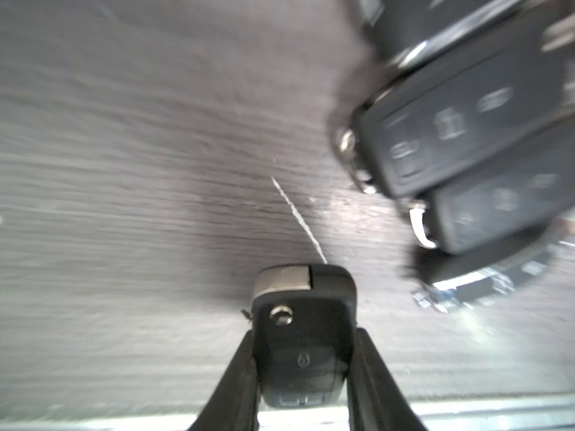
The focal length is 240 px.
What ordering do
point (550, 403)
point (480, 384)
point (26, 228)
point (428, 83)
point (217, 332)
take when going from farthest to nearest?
1. point (550, 403)
2. point (480, 384)
3. point (217, 332)
4. point (26, 228)
5. point (428, 83)

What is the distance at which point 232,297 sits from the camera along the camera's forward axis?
0.106m

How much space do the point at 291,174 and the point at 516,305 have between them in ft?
0.479

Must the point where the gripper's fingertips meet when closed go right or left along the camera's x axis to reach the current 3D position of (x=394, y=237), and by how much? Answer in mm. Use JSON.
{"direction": "right", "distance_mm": 40}

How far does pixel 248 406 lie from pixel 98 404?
4.02 inches

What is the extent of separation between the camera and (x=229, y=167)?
8.2cm

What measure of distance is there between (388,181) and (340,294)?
0.116ft

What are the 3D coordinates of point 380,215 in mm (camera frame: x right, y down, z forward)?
(38, 0, 96)

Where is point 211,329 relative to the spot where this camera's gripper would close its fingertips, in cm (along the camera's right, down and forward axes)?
(-3.9, 0.0, 1.6)

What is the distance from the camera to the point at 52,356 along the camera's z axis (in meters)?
0.109

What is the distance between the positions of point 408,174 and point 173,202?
0.078m

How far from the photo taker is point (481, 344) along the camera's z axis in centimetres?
14.1

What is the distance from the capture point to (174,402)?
0.131 m

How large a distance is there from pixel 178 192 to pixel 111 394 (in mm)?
107

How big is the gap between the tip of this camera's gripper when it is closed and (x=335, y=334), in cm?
2.8

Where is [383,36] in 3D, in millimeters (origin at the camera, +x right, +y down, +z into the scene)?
(25, -42, 58)

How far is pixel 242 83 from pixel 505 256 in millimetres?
107

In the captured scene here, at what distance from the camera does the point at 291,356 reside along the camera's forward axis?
3.00 inches

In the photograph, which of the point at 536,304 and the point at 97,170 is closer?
the point at 97,170

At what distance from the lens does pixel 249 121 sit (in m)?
0.077

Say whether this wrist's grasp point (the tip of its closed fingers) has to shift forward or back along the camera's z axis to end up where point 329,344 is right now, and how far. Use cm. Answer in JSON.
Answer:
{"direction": "back", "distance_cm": 2.1}

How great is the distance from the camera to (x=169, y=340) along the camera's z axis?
0.112 meters

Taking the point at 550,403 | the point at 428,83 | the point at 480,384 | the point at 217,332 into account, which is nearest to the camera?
the point at 428,83

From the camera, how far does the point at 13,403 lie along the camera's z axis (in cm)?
11.9

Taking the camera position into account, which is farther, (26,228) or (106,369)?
(106,369)

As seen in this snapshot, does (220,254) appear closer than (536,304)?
Yes

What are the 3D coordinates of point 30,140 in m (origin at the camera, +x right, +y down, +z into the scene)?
(-0.074, -0.020, 0.074)
